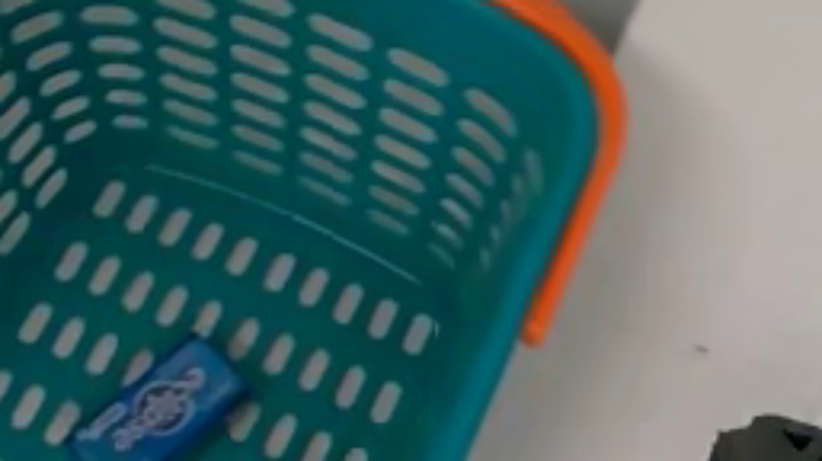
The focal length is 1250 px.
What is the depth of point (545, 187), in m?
0.40
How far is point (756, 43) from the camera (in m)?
0.47
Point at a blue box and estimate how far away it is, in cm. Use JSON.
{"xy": [164, 414], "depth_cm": 54.8}
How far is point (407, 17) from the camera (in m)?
0.46
